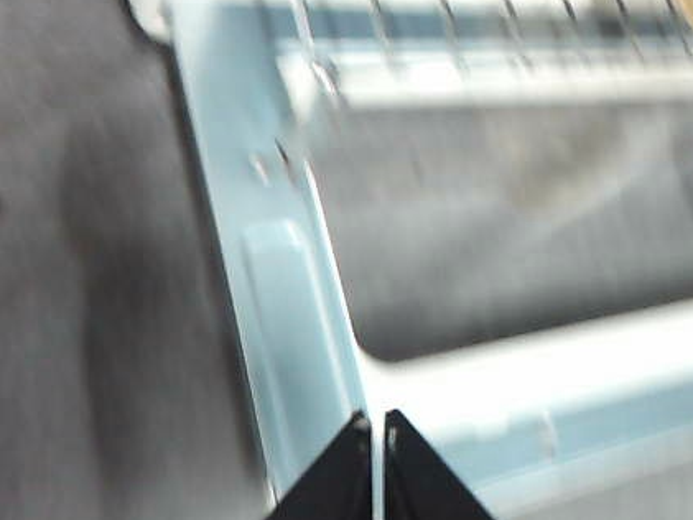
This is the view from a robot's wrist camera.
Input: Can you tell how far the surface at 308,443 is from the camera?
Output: About 19.5 centimetres.
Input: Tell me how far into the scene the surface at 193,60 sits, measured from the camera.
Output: About 22.9 centimetres.
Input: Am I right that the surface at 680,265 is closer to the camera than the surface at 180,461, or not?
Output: No.
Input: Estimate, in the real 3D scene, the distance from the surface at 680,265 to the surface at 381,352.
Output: About 15.2 centimetres.
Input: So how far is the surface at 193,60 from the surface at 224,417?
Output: About 10.9 centimetres.
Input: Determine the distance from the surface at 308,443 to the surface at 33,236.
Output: About 10.8 centimetres.
